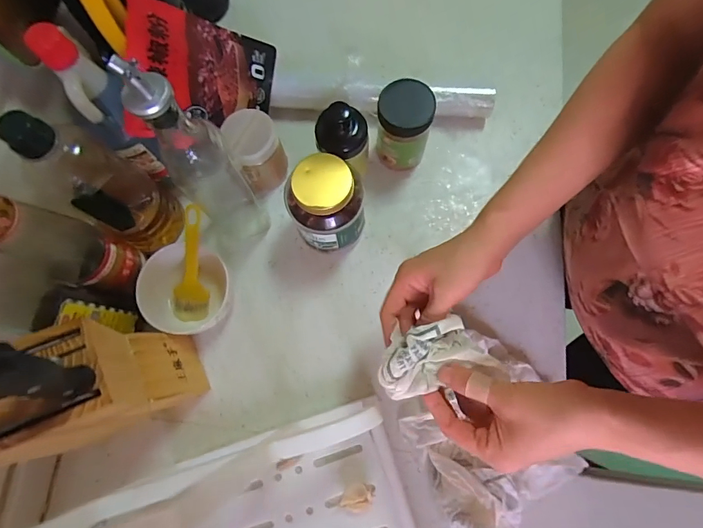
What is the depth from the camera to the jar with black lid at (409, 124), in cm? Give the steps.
Opposite edges: (408, 78), (404, 170)
Physical size parallel to the image plane ~ 11.3 cm
Size in the image = sqrt((408 - 404)**2 + (170 - 78)**2) = 92 px
Focal length ~ 400 px
Distance = focal length * physical size / size in the image = 400 * 11.3 / 92 = 49.1 cm
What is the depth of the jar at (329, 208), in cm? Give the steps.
Opposite edges: (324, 152), (324, 251)
Physical size parallel to the image plane ~ 11.3 cm
Size in the image = 251 - 152 = 99 px
Distance = focal length * physical size / size in the image = 400 * 11.3 / 99 = 45.7 cm
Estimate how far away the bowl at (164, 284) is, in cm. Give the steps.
Opposite edges: (182, 238), (182, 335)
Physical size parallel to the image plane ~ 11.6 cm
Size in the image = 335 - 238 = 97 px
Distance = focal length * physical size / size in the image = 400 * 11.6 / 97 = 47.8 cm
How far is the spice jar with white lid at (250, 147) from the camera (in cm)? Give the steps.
Opposite edges: (236, 111), (273, 190)
Physical size parallel to the image plane ~ 10.8 cm
Size in the image = sqrt((273 - 236)**2 + (190 - 111)**2) = 87 px
Distance = focal length * physical size / size in the image = 400 * 10.8 / 87 = 49.7 cm
